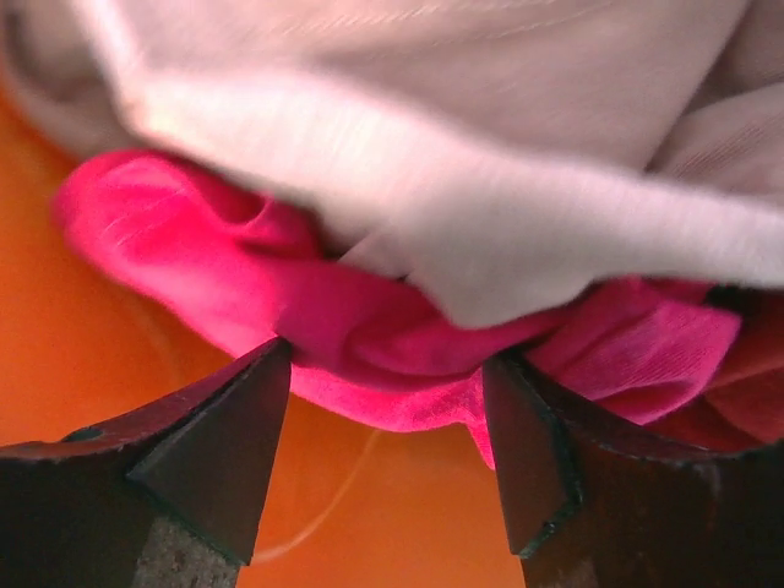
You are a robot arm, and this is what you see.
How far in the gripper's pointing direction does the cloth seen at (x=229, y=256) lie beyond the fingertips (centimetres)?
0.8
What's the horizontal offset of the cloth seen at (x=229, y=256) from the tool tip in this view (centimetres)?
4.1 left
